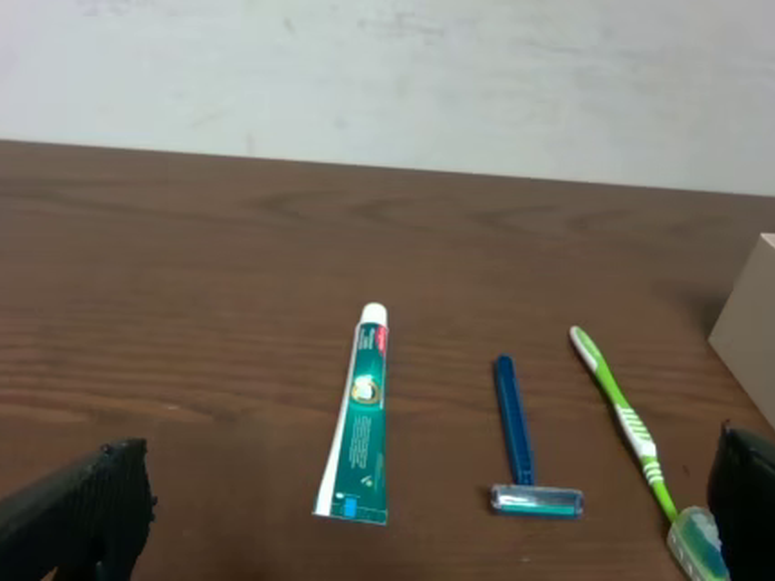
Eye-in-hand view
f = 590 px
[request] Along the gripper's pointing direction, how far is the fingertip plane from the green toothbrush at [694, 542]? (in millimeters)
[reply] 109 mm or so.
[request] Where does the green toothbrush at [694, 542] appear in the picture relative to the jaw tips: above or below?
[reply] The green toothbrush at [694, 542] appears below the jaw tips in the picture.
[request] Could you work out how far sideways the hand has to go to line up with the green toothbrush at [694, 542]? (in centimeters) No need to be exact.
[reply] 12 cm right to line up with the green toothbrush at [694, 542].
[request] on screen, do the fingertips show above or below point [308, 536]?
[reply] In the picture, the fingertips are above point [308, 536].
